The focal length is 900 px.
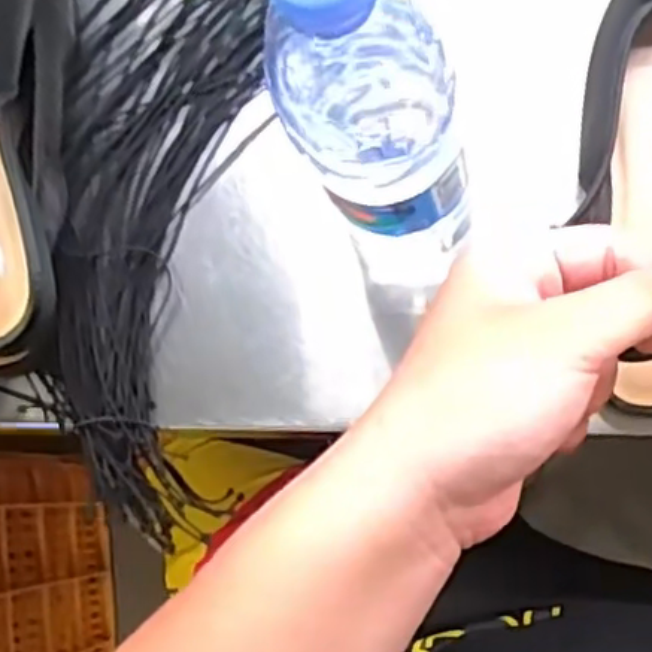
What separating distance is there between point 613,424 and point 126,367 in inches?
9.47

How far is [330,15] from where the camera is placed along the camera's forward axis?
273mm

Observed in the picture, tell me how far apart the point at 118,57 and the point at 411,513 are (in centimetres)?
32.3

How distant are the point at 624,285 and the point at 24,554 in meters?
0.920

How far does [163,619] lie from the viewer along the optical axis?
0.312m

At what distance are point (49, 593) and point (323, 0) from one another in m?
0.977

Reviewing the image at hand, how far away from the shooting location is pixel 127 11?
1.684ft

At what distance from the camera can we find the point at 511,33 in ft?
1.512

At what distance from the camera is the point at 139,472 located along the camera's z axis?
46.4 cm

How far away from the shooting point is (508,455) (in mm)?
275

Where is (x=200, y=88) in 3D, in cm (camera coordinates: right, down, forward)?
(-6.0, -11.6, 49.3)

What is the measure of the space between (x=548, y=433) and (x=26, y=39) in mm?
308

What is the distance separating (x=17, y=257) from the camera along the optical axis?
0.416 metres

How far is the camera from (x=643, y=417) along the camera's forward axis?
0.411 m

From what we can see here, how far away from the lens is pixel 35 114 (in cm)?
45.4

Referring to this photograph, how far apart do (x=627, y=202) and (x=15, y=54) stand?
28.0cm

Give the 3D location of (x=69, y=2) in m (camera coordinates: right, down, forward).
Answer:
(-0.123, -0.155, 0.496)

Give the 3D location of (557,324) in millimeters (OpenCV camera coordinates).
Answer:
(73, 0, 280)
